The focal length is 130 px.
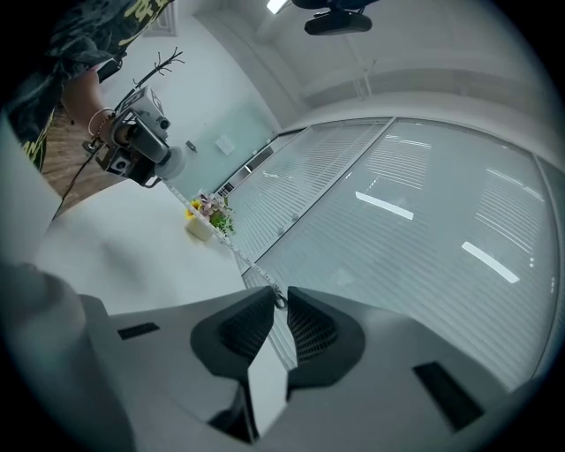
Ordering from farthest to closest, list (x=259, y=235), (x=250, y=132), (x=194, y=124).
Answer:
(x=250, y=132) → (x=194, y=124) → (x=259, y=235)

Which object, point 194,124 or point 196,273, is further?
point 194,124

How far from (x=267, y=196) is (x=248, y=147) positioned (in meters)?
1.706

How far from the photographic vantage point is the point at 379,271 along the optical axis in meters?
0.330

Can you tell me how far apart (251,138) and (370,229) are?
7.901 feet

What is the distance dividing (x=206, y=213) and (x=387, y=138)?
3.697 ft

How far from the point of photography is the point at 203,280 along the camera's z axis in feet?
1.163

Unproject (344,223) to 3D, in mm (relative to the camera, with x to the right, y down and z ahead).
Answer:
(246, 8, 494)

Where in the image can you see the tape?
(230,244)

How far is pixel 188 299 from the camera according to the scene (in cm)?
25.3

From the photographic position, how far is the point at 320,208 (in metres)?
0.610

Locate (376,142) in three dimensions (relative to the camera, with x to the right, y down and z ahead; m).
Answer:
(0.610, -0.513, 0.676)

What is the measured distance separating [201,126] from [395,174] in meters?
2.474

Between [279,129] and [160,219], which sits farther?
[279,129]

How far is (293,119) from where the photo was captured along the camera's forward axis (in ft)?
7.660

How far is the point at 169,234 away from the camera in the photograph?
370mm

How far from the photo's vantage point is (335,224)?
1.692ft

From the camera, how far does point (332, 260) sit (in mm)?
434
